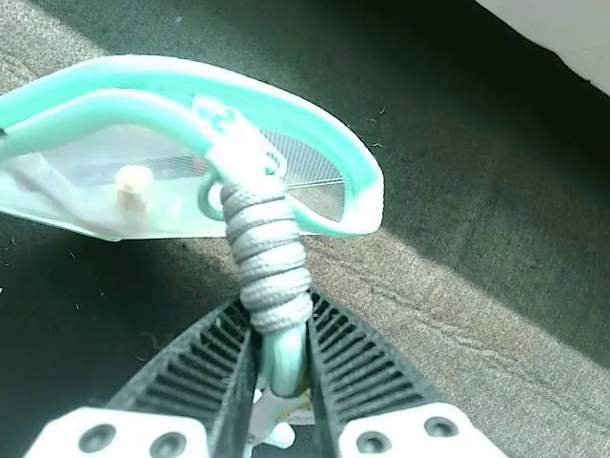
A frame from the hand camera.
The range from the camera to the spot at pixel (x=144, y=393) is 9 cm.
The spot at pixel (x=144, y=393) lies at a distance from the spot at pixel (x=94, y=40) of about 34 cm.
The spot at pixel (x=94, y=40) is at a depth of 34 cm.
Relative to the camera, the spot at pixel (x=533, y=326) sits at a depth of 35 cm.
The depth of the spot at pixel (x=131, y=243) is 30 cm.
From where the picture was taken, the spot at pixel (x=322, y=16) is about 39 cm away.
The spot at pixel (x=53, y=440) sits 7 cm from the camera.
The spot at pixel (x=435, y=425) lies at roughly 8 cm from the camera.
